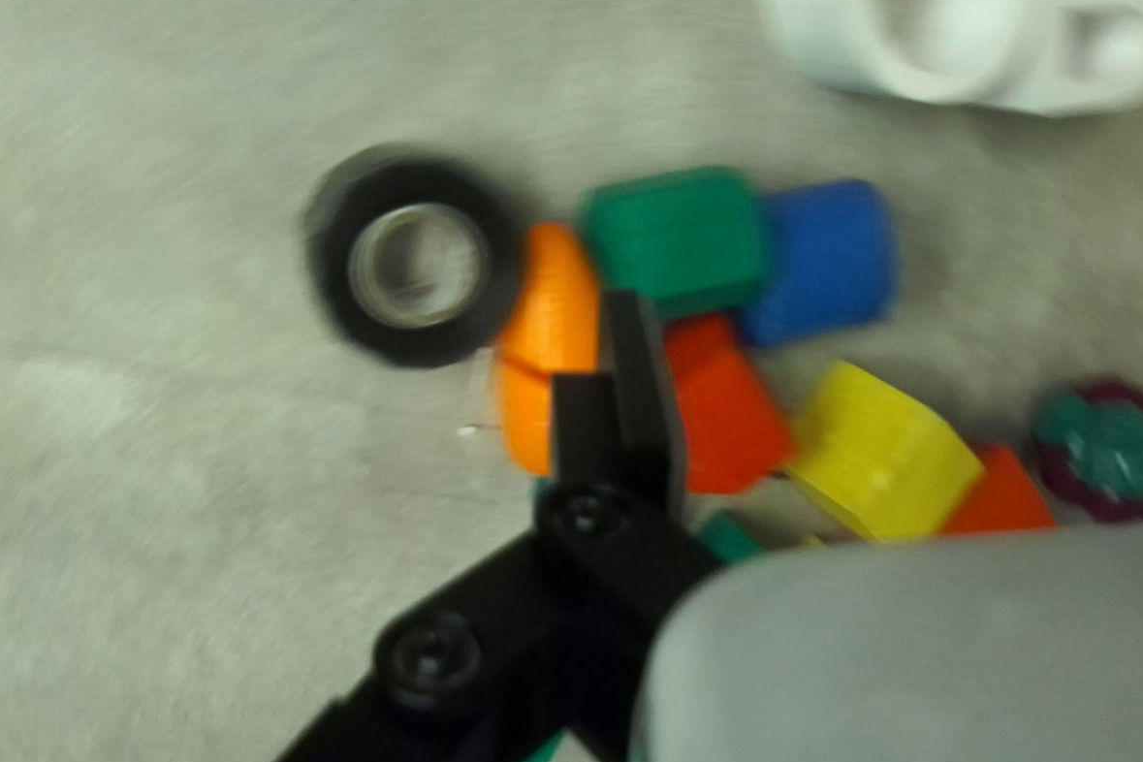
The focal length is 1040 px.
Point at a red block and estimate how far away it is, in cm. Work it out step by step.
Position in the image: (729, 408)
Edges: (716, 314), (746, 491)
Apparent size = sqrt((746 - 716)**2 + (491 - 314)**2) = 180 px
Real size ~ 5.2 cm
Depth = focal length * real size / apparent size = 1040 * 5.2 / 180 = 30.0 cm
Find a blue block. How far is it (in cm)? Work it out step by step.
Position in the image: (831, 263)
Edges: (801, 187), (826, 330)
Apparent size = sqrt((826 - 801)**2 + (330 - 187)**2) = 145 px
Real size ~ 4.2 cm
Depth = focal length * real size / apparent size = 1040 * 4.2 / 145 = 30.1 cm
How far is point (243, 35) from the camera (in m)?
0.27
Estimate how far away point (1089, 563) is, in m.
0.08
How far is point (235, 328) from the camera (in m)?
0.28
